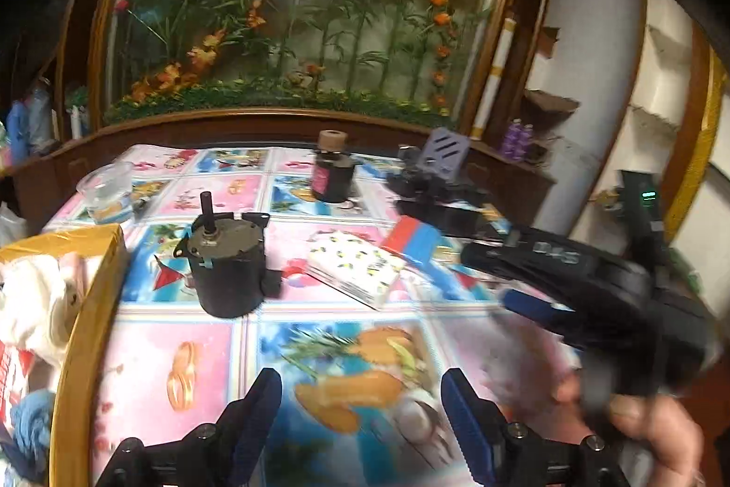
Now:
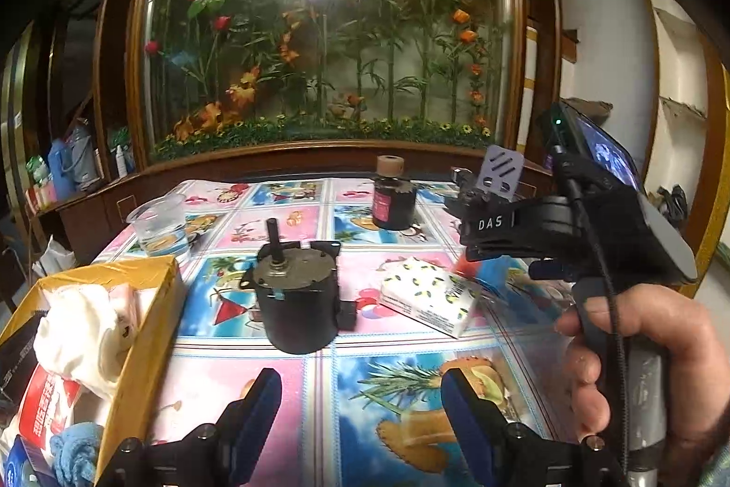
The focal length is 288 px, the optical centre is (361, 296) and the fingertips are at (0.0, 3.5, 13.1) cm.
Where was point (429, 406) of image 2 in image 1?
[344, 371]
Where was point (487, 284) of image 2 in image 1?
[413, 260]
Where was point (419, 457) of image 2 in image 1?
[333, 418]
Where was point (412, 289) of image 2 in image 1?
[336, 261]
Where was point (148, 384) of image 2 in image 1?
[93, 350]
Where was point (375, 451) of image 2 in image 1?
[292, 411]
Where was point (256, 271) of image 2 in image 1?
[191, 240]
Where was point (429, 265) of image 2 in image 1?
[356, 239]
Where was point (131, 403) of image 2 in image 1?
[78, 369]
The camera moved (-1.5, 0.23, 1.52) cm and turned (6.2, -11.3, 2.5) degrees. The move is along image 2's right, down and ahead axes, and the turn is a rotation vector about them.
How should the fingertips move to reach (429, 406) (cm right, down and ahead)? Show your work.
In image 1: (344, 371)
Lens distortion: too large to triangulate
Depth by eye ~ 17.1 cm
Right of the camera ~ 4.4 cm
Down from the camera ~ 7.0 cm
Offset = (right, down, depth) - fingertips = (4.4, 7.0, 17.1) - (0.0, 3.5, 13.1) = (4.4, 3.5, 4.0) cm
Would the fingertips close on that exact spot? no
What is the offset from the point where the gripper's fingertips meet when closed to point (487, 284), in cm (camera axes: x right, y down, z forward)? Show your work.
In image 1: (413, 260)
Lens distortion: too large to triangulate
Depth by eye ~ 25.7 cm
Right of the camera ~ 12.0 cm
Down from the camera ~ -1.2 cm
Offset = (right, down, depth) - fingertips = (12.0, -1.2, 25.7) - (0.0, 3.5, 13.1) = (12.0, -4.7, 12.6) cm
Would the fingertips close on that exact spot? no
